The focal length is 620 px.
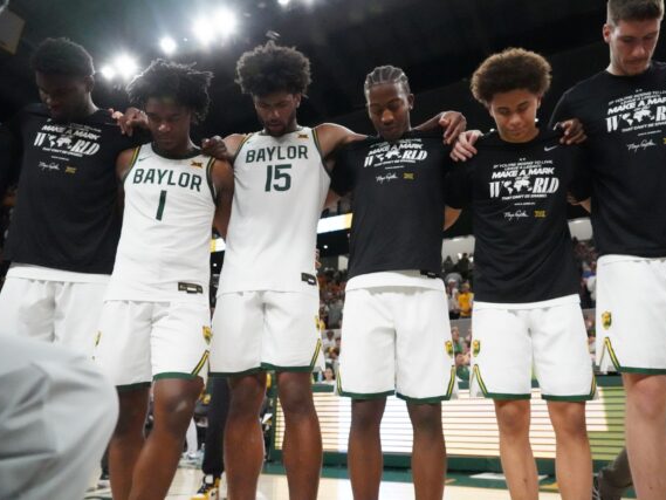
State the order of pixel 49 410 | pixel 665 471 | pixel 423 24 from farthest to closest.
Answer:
1. pixel 423 24
2. pixel 665 471
3. pixel 49 410

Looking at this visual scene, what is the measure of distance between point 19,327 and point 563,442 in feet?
8.16

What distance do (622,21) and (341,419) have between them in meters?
6.02

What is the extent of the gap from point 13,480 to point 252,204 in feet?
8.19

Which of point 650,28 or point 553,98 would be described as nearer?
point 650,28

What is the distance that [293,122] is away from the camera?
321 cm

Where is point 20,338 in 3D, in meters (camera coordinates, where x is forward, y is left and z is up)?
(0.60, 0.30, -0.09)

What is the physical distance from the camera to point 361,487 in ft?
8.68

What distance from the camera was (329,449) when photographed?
760cm

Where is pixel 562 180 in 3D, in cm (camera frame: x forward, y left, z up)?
(281, -106, 32)

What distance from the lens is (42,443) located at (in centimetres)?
59

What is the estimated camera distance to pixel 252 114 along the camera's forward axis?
12.5 m

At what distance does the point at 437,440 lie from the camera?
264 centimetres

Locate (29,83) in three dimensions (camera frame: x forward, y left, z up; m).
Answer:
(12.18, 5.94, 3.26)

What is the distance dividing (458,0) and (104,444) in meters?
10.0

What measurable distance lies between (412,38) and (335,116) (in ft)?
8.77

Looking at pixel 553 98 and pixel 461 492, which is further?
pixel 553 98

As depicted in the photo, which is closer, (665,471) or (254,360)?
(665,471)

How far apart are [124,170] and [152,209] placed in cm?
33

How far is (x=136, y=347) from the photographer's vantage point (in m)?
2.77

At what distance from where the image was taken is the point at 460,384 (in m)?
7.28

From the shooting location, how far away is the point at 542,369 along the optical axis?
2.67m

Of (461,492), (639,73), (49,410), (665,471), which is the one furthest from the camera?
(461,492)
